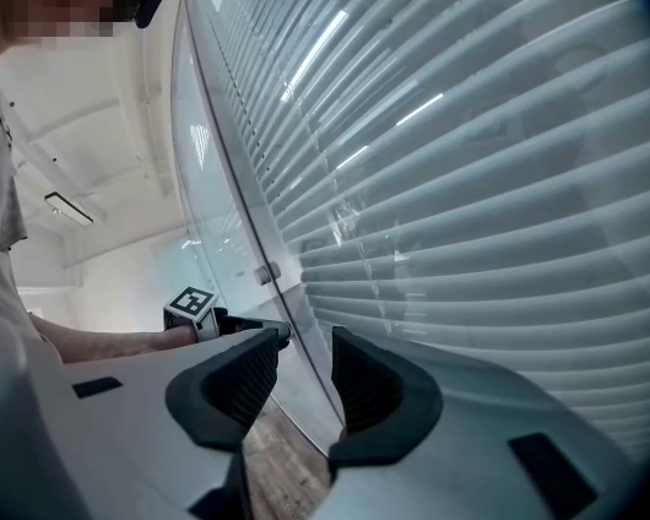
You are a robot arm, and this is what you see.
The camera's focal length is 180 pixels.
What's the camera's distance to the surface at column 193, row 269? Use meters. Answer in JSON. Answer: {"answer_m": 3.44}
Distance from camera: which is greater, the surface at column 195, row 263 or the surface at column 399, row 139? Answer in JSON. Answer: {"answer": "surface at column 195, row 263"}
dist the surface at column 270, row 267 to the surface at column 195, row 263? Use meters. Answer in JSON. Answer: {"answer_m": 4.19}
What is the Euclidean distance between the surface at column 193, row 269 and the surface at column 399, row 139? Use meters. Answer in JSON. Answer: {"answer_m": 4.42}
